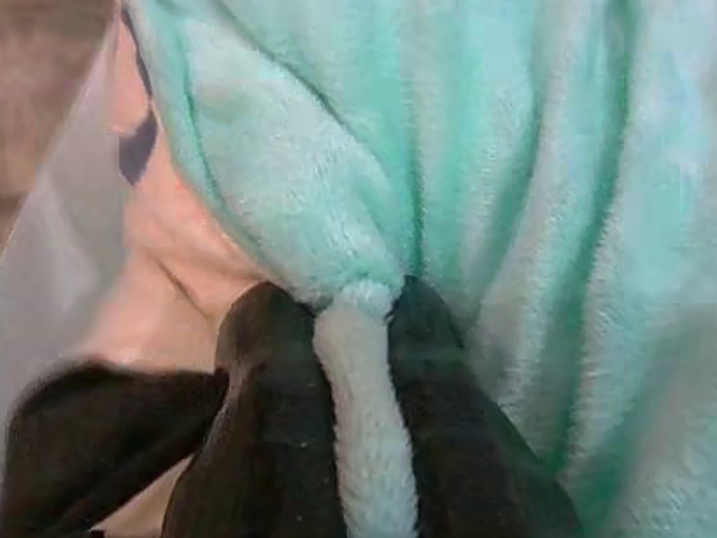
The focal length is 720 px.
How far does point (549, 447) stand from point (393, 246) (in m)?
0.031

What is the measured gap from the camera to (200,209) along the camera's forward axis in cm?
9.6

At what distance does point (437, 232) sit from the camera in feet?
0.310

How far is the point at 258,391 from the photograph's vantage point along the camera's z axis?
0.222 ft

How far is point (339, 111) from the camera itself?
0.095 m

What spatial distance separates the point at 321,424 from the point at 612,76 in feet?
0.235

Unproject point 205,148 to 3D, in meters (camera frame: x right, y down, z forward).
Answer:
(-0.021, -0.016, 0.095)

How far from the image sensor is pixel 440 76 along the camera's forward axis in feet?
0.325

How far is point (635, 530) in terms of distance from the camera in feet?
0.239

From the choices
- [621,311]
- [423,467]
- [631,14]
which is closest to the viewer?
[423,467]

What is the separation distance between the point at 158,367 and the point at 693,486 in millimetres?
75

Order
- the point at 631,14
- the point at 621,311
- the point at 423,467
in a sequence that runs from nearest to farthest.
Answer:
the point at 423,467, the point at 621,311, the point at 631,14

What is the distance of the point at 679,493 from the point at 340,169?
0.051 m

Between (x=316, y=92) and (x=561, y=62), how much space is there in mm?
36

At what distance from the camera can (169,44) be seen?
9.7cm

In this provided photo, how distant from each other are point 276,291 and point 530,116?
44mm

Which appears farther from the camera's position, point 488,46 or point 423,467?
point 488,46

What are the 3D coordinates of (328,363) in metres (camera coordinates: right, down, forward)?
(-0.003, 0.010, 0.072)

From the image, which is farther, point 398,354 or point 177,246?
point 177,246

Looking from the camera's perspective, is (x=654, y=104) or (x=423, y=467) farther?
(x=654, y=104)

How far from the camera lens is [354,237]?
0.279ft

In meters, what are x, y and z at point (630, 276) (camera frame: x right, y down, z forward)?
(0.033, 0.001, 0.090)

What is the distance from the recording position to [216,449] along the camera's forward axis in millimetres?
65
